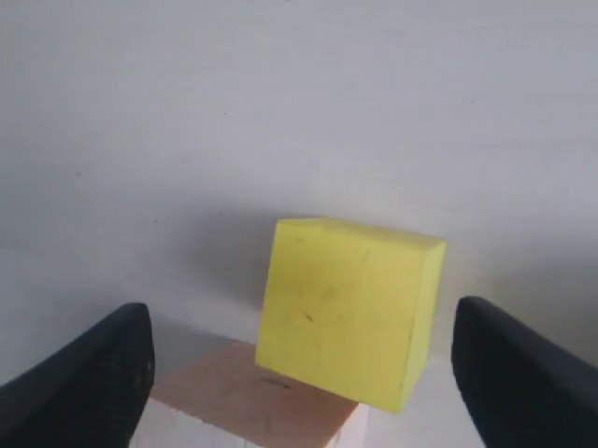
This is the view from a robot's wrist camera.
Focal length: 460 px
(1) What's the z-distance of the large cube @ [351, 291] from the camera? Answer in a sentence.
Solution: In this image, the depth of the large cube @ [351, 291] is roughly 17.0 cm.
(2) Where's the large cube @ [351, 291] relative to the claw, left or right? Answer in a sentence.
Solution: Aligning the TCP with the large cube @ [351, 291] requires a shift to the right.
